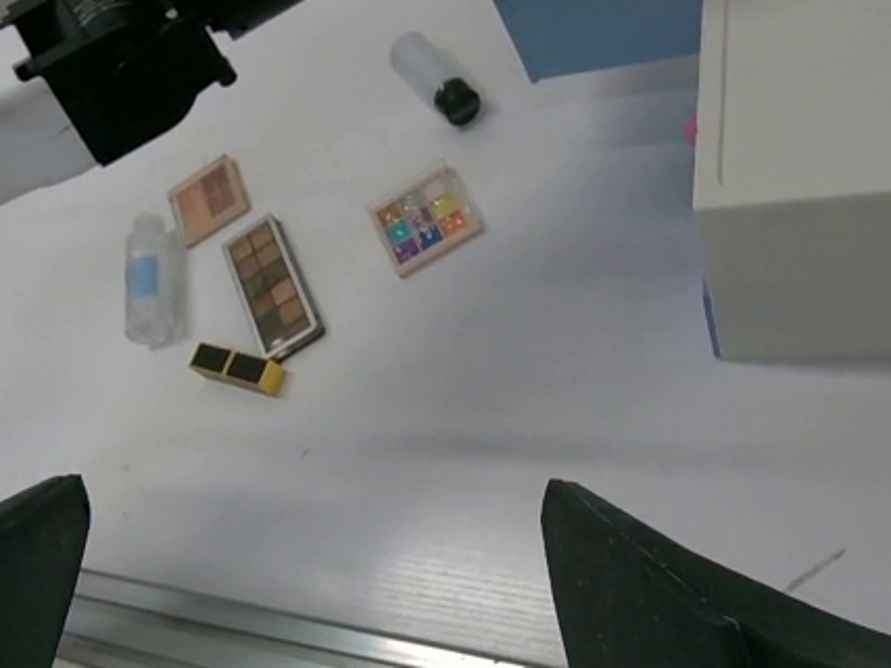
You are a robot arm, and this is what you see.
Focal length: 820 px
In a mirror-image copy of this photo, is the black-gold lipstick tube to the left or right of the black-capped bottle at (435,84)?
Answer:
Right
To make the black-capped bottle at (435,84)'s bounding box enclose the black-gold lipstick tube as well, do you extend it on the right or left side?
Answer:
Left
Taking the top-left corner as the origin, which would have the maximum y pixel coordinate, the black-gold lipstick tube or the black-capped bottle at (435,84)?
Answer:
The black-gold lipstick tube
